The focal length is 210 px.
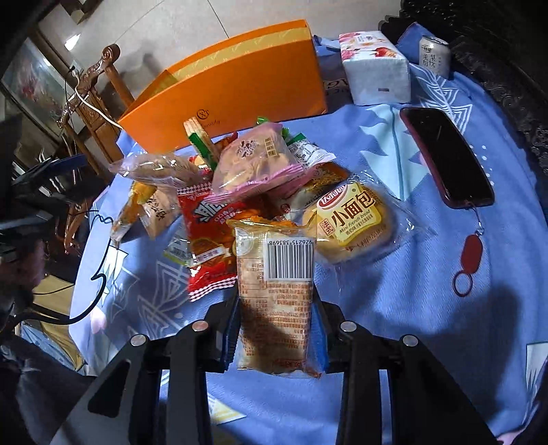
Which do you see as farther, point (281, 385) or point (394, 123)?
point (394, 123)

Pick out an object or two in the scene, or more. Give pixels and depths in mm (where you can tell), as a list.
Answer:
- orange box (236, 92): 229 mm
- blue cloth (411, 291): 142 mm
- clear packet (274, 291)

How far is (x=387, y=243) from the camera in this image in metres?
0.163

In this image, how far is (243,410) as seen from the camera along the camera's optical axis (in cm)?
13.6

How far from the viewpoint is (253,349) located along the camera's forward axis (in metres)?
0.099

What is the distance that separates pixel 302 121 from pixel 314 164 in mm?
132

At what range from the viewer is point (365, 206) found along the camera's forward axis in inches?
5.65

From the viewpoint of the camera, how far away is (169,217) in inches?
9.90

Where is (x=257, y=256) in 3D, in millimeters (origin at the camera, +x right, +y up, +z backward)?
(-8, -11, -101)

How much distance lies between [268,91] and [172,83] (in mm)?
319

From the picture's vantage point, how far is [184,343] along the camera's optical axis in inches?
2.48

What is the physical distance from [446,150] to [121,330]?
47.1 centimetres

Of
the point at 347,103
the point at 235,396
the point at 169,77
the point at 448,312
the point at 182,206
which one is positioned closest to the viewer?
the point at 448,312

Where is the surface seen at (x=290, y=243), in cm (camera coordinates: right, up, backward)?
(0.7, -0.5, -9.8)

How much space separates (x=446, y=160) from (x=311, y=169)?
0.162 meters

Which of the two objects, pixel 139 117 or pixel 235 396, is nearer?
pixel 235 396

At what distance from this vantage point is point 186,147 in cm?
32.6

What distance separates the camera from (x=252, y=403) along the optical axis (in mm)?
137
